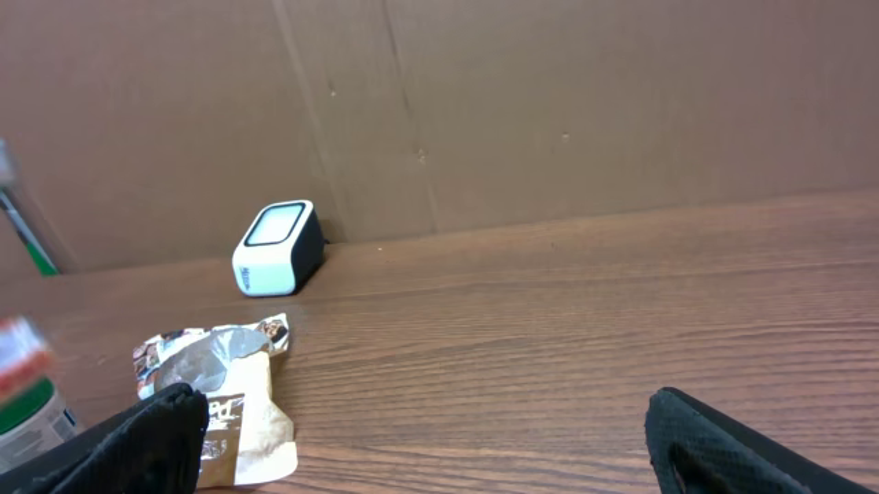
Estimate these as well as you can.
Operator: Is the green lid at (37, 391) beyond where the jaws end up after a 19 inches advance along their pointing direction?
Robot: No.
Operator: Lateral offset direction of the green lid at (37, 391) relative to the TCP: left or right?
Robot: Left.
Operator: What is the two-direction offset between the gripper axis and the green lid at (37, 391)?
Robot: 12.5 inches to the left, 7.1 inches down.
